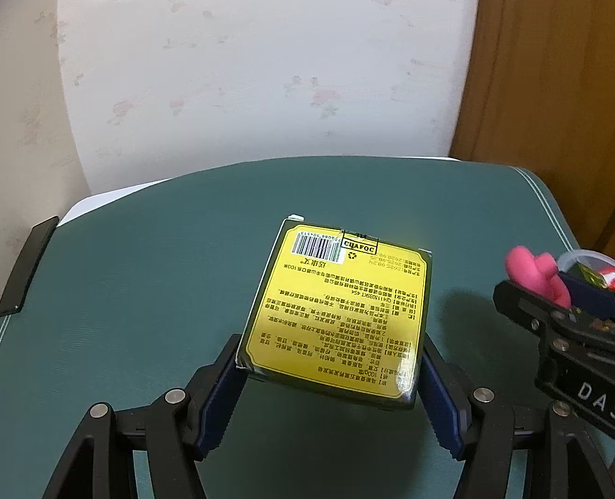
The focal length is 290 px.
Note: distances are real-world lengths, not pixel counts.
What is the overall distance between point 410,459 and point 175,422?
0.141m

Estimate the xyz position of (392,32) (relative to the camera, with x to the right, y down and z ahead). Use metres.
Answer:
(0.147, -0.408, 0.407)

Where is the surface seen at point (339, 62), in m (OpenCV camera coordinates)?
(0.051, -0.342, 0.443)

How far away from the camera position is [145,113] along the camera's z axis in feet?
1.413

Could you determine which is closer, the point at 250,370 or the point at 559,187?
the point at 250,370

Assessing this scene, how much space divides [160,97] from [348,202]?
1.364 ft

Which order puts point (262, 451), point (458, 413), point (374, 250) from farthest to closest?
point (262, 451)
point (374, 250)
point (458, 413)

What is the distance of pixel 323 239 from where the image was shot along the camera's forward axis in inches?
4.46

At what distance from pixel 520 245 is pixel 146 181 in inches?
25.07

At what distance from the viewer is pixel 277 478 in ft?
0.408

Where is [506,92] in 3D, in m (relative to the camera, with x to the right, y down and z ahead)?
(0.345, -0.290, 0.366)

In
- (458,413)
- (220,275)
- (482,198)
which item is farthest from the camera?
(482,198)

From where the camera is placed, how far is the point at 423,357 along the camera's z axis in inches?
3.56

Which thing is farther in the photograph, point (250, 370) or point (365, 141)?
point (365, 141)

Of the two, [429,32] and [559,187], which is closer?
[559,187]

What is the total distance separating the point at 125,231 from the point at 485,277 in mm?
353

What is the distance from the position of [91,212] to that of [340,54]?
469 mm

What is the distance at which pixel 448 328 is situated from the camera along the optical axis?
0.196 m

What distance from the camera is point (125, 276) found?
225 millimetres

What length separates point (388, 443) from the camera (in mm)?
139

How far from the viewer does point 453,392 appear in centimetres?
7.0

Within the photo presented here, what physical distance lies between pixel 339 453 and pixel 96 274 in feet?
0.863

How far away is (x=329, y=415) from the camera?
0.154 m
